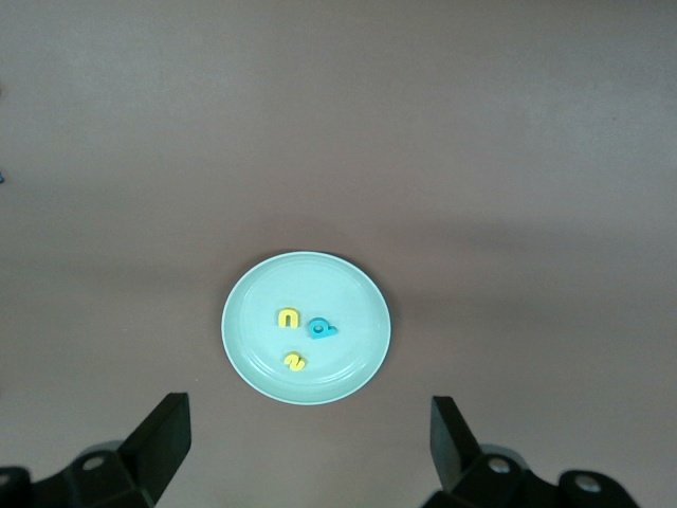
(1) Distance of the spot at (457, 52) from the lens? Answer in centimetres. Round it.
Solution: 42
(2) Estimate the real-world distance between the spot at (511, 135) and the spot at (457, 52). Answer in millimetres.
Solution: 105
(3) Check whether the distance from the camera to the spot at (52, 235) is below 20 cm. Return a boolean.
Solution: false
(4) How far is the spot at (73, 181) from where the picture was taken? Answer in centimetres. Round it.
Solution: 45
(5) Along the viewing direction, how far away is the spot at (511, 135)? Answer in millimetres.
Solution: 442
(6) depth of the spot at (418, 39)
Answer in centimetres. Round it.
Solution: 42
